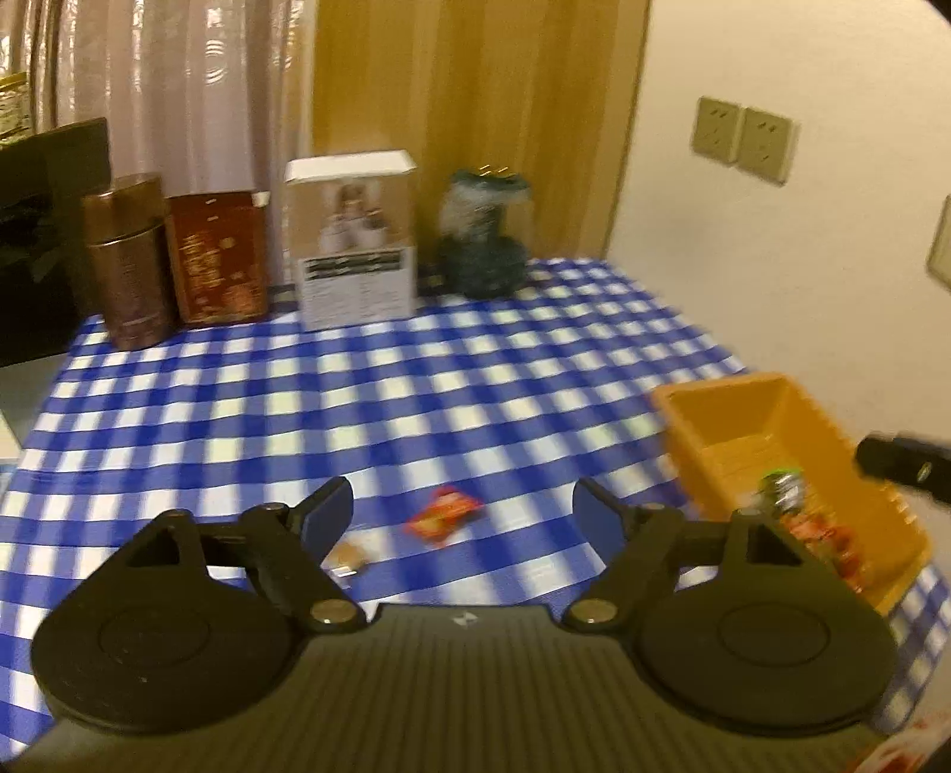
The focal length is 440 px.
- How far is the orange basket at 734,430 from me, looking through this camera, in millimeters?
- Approximately 390 millimeters.
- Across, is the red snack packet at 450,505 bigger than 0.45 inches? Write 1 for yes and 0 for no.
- 1
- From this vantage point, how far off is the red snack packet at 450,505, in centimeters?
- Approximately 30.1 centimeters.
